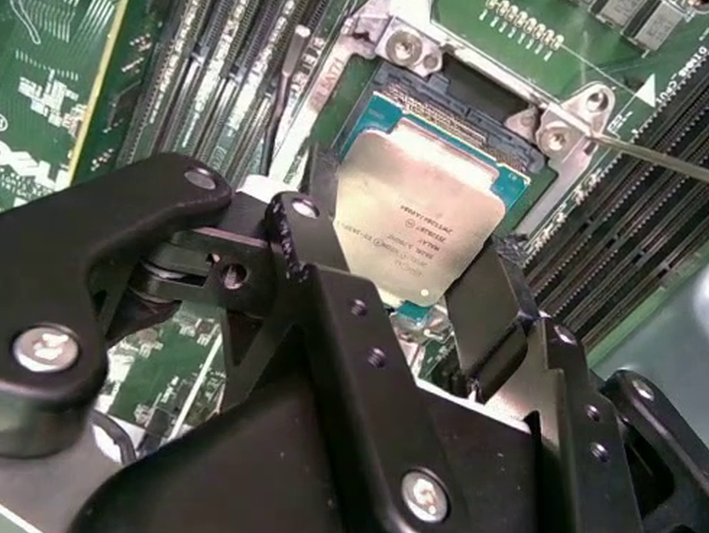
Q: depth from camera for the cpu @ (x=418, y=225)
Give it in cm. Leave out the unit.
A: 14.5
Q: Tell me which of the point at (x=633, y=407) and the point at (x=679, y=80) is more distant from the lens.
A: point at (x=679, y=80)
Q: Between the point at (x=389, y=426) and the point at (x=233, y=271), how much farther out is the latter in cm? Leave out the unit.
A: 3.9
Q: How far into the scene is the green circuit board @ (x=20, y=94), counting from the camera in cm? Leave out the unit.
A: 15.5
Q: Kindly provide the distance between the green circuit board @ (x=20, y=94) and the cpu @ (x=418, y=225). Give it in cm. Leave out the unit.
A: 11.4
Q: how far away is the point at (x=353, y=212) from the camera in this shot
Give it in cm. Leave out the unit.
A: 14.4
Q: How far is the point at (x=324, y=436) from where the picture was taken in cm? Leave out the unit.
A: 7.1
